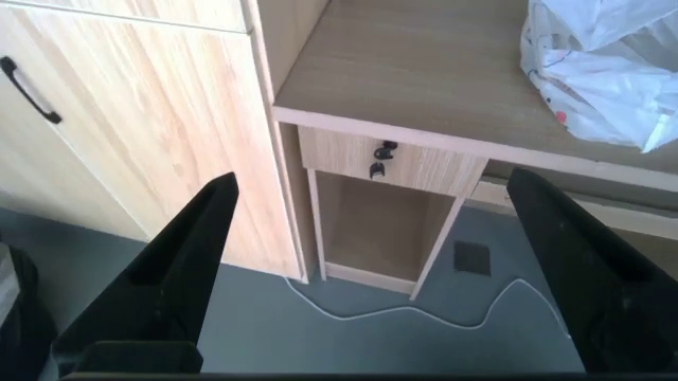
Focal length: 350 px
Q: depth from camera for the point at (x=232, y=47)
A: 16 in
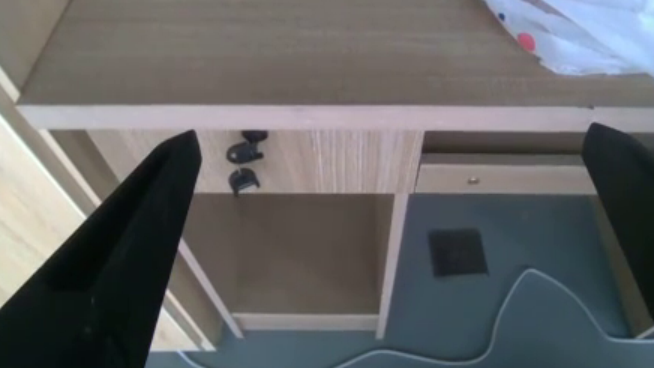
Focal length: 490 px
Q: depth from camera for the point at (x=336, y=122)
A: 15 in
